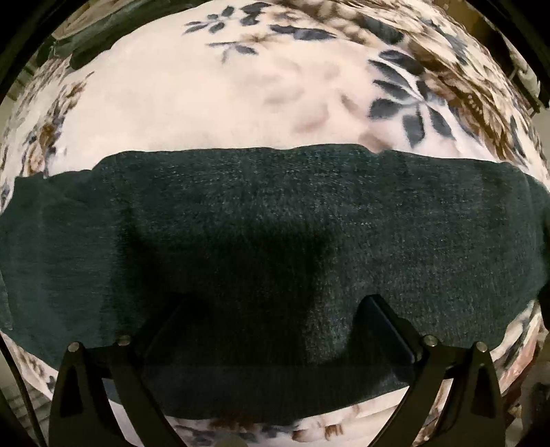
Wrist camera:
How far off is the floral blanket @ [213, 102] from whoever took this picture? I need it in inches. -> 4.5 inches
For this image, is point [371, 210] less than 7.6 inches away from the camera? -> Yep
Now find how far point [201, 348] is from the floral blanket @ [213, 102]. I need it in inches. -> 6.0 inches
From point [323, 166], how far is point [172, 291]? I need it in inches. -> 4.7 inches
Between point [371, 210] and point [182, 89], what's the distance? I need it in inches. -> 6.1 inches
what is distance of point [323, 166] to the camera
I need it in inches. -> 4.9 inches
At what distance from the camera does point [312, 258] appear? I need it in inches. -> 4.6 inches
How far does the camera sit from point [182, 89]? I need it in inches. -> 4.6 inches
